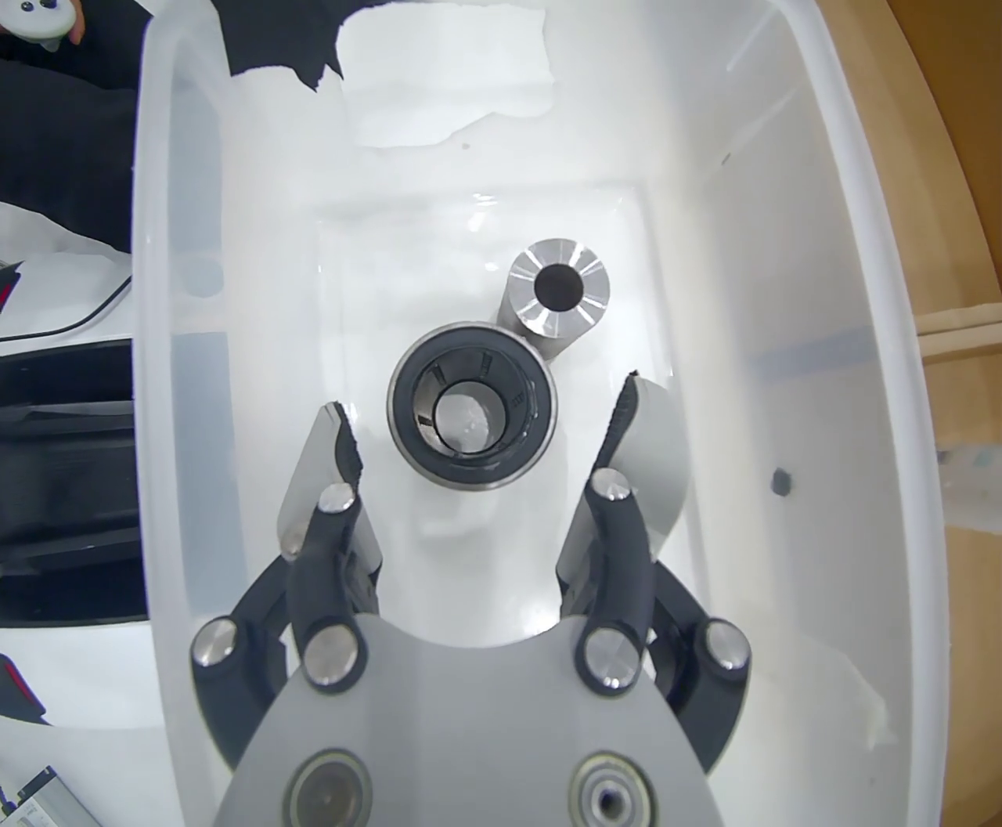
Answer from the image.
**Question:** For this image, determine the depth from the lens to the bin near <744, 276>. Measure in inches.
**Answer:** 5.5 in from the camera.

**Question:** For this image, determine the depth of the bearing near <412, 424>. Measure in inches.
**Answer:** 4.4 in from the camera.

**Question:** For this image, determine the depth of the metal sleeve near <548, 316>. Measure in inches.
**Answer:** 5.3 in from the camera.

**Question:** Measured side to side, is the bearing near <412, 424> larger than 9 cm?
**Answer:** no

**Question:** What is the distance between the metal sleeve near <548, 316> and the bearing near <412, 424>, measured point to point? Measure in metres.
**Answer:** Roughly 0.062 m in a straight line.

